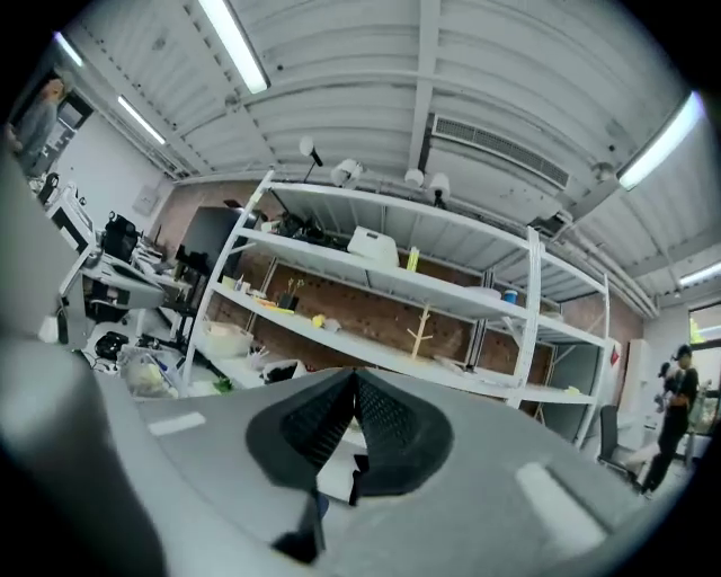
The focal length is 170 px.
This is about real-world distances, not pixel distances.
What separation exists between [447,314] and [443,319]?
0.059 metres

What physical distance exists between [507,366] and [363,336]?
133.6 centimetres

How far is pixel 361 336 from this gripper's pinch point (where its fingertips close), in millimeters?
1318

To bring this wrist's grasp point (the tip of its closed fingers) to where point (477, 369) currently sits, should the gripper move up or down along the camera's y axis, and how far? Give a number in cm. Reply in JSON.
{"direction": "down", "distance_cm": 42.3}

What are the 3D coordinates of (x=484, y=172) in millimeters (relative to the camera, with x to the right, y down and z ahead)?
(1031, -911, 1034)

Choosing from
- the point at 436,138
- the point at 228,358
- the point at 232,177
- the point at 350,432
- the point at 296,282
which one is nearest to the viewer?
the point at 350,432

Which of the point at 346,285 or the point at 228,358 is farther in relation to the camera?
the point at 346,285

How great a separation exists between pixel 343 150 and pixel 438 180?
132.6 centimetres

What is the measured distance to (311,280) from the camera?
1.546 m

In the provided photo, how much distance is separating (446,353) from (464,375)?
2.064 ft

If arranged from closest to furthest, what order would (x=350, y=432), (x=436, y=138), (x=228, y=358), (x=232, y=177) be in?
(x=350, y=432) → (x=228, y=358) → (x=436, y=138) → (x=232, y=177)

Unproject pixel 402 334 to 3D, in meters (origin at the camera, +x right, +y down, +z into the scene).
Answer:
(0.367, 0.401, 1.333)

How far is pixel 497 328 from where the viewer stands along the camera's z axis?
1.177 m

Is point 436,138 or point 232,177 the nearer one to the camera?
point 436,138

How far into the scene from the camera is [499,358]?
1157 mm

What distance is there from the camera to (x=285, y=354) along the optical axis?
4.607ft

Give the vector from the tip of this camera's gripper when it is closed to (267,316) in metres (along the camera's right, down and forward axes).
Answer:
(-0.474, 0.112, 0.728)

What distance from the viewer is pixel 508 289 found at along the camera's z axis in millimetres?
1256

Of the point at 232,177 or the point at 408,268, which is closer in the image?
the point at 408,268

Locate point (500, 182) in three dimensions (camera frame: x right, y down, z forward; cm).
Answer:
(118.4, -85.7, 102.7)

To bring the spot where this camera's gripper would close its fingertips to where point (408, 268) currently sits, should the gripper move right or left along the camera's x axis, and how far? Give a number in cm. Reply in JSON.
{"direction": "right", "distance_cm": 31.6}

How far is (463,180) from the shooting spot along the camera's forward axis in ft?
3.956

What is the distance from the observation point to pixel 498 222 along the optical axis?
1.383 meters

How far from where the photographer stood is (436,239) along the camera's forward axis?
1.121 metres

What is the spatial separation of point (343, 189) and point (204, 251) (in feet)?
4.661

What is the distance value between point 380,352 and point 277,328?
3.670 feet

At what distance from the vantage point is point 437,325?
1.315 meters
